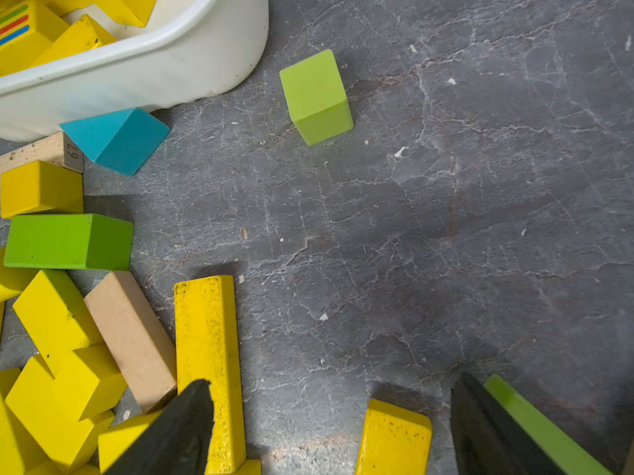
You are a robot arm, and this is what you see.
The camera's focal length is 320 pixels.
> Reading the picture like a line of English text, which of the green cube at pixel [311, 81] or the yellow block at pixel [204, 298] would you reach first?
the yellow block
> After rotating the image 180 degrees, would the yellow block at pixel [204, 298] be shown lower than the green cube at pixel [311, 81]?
no
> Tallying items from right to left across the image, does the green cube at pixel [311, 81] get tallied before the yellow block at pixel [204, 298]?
yes
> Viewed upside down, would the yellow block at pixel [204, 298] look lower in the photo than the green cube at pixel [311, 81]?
no
